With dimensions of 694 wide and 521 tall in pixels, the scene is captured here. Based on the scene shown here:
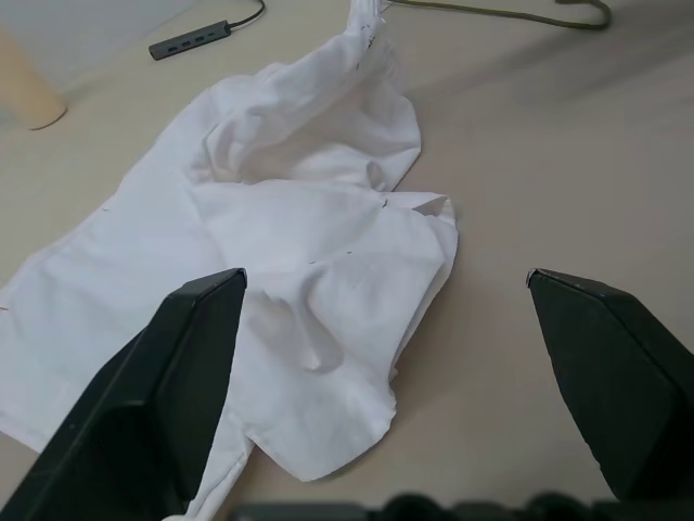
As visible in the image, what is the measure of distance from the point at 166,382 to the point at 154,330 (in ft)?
0.038

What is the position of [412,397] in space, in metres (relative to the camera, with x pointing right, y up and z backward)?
(0.028, -0.058, -0.181)

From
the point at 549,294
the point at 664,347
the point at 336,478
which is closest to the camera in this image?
the point at 664,347

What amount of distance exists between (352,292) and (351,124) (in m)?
0.150

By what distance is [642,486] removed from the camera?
6.5cm

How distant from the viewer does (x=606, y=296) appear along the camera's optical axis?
77 millimetres

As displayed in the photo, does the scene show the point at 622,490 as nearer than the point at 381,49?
Yes

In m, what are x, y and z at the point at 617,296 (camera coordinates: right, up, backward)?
(0.049, -0.006, -0.077)

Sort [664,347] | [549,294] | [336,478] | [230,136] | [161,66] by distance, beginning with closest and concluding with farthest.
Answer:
[664,347] < [549,294] < [336,478] < [230,136] < [161,66]

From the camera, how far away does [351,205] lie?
251 millimetres

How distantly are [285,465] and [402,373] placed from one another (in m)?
0.062

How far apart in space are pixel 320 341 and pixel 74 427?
0.129 meters

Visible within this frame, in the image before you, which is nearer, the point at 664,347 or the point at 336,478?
the point at 664,347

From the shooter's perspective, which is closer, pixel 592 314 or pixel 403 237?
pixel 592 314

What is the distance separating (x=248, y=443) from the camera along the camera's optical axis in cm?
16.6

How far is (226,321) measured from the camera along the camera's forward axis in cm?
8.9

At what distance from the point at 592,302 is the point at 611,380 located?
0.047 ft

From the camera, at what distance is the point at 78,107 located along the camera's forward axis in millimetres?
556

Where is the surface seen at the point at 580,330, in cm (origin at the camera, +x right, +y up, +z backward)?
(4.5, -1.3, -8.2)

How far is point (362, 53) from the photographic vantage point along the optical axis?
25.9 centimetres

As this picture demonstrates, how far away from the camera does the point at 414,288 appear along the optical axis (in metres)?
0.200

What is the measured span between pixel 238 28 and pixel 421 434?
586 mm

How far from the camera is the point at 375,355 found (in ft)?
0.593
